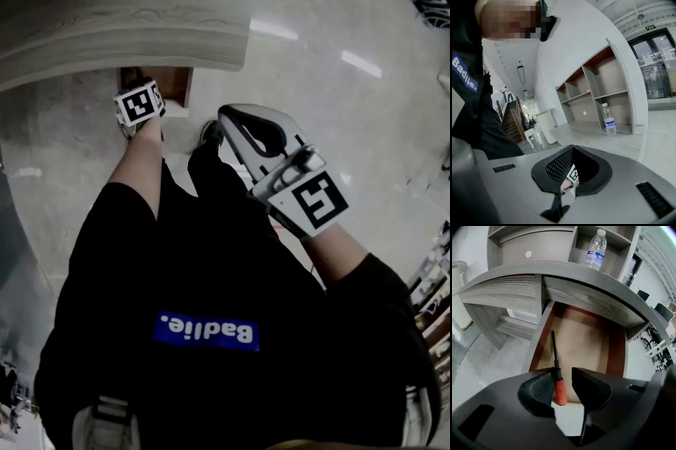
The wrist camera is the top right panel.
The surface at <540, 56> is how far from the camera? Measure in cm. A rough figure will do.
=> That's 144 cm.
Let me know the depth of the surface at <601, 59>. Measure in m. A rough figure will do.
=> Depth: 0.36 m.
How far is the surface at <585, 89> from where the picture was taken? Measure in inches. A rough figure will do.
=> 25 in from the camera.
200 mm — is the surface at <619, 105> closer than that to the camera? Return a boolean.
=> false
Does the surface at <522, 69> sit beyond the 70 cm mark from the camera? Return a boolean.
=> true
